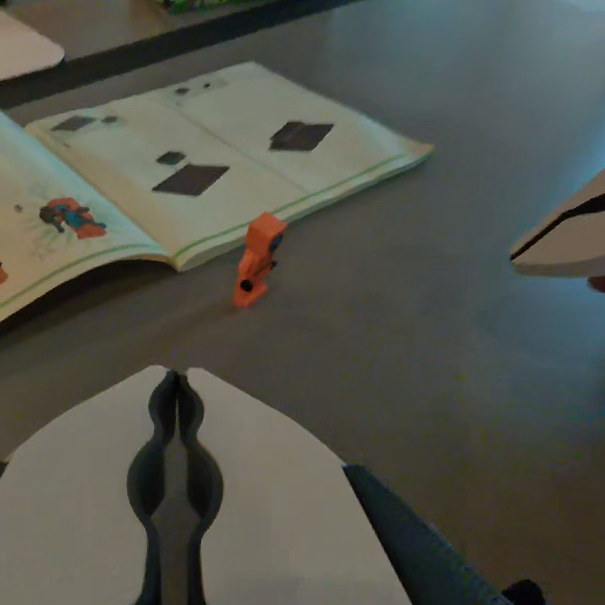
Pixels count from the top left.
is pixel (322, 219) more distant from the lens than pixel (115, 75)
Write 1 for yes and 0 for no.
0
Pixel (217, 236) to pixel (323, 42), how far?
30 cm
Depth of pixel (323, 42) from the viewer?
54 cm
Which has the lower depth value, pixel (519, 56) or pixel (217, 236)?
pixel (217, 236)
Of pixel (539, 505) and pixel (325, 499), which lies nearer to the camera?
pixel (325, 499)
